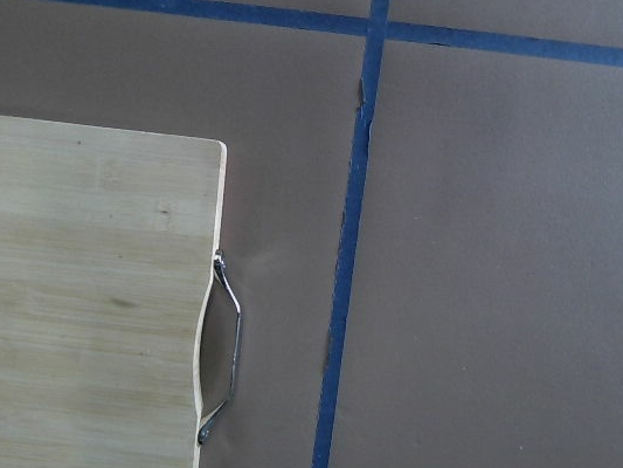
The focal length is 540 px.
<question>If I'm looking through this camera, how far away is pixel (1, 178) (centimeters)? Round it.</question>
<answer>roughly 30 centimeters</answer>
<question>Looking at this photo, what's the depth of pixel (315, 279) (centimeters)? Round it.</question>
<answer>roughly 32 centimeters</answer>
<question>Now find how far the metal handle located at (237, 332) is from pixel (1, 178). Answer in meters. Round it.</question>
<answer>roughly 0.16 meters</answer>
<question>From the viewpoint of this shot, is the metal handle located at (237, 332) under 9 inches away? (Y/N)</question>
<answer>N</answer>
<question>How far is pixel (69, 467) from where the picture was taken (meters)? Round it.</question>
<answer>roughly 0.32 meters</answer>
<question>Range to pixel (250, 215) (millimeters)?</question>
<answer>roughly 320 millimeters</answer>
